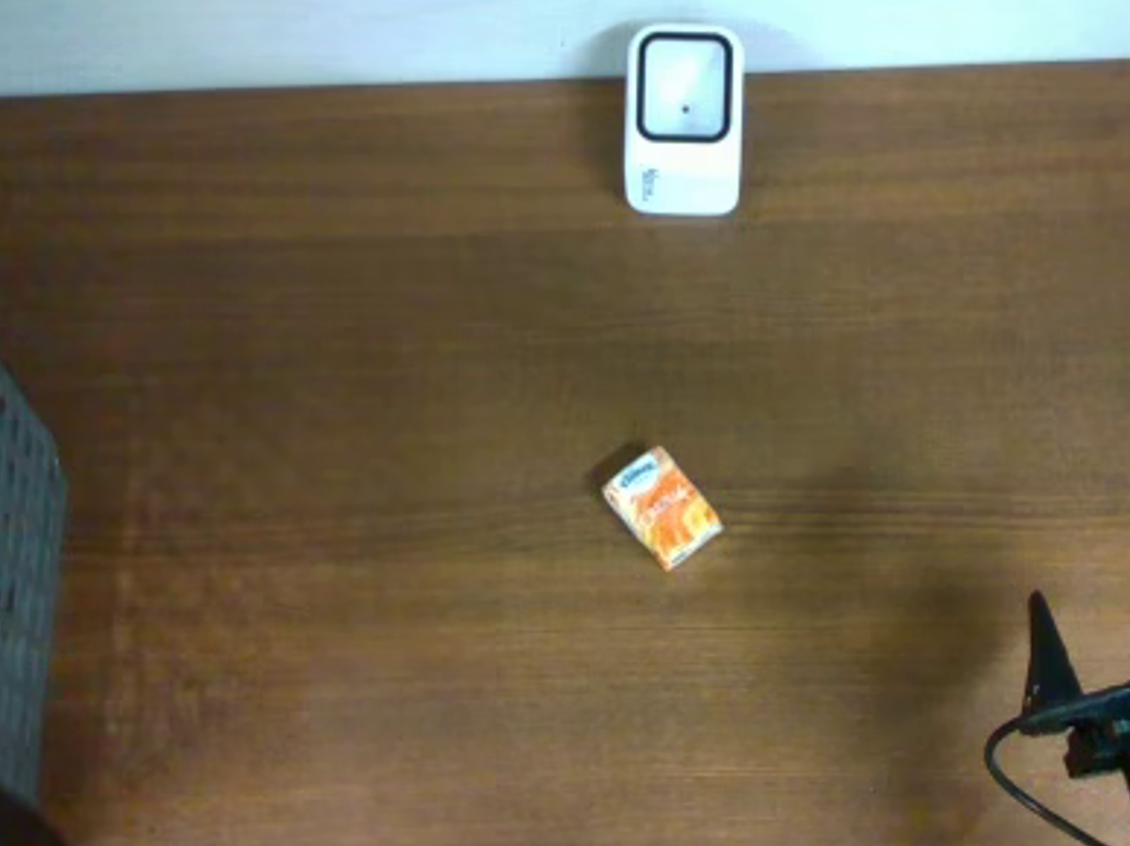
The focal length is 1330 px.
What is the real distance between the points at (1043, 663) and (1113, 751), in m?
0.06
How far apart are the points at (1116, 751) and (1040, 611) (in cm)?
8.6
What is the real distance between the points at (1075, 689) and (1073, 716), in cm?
1.7
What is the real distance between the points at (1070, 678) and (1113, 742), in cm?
4.0
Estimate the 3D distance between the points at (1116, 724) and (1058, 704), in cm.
3.1
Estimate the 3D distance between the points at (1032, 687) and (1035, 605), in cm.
4.6
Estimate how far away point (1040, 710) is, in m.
0.71
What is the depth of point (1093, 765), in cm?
73.2
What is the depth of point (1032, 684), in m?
0.76
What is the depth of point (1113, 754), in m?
0.72
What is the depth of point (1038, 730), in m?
0.73
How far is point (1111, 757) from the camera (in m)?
0.72
